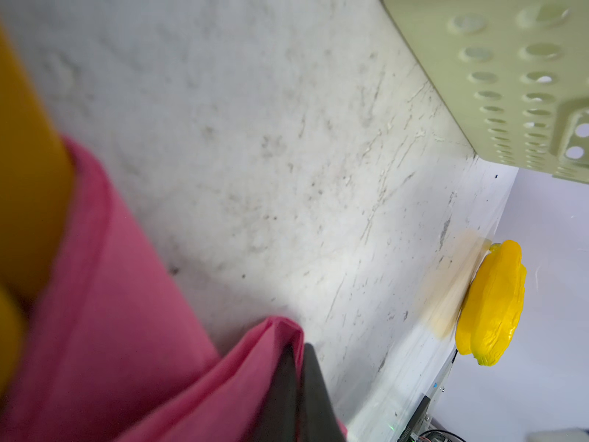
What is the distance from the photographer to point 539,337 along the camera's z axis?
0.48m

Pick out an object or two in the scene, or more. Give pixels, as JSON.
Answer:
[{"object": "slim orange utensils", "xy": [3, 153]}]

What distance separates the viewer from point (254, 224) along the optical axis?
0.07 metres

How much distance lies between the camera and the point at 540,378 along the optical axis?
19.38 inches

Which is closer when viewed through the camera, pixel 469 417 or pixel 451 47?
pixel 451 47

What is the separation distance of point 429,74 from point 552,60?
3.9cm

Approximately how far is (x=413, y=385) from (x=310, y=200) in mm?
351

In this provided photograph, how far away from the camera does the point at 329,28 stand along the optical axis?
64 millimetres

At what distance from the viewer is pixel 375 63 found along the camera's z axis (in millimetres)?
80

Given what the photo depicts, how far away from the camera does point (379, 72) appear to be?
83 mm

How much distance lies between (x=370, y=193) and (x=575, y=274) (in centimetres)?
57.0

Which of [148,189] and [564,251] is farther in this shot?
[564,251]

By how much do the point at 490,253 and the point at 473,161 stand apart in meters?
0.30

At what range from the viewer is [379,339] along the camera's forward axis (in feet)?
0.56

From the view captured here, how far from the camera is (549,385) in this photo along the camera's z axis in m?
0.48

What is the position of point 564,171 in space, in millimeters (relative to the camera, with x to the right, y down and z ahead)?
(169, -29, 151)

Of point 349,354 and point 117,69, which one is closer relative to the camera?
point 117,69

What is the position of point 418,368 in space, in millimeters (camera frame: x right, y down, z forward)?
(156, 171, 309)
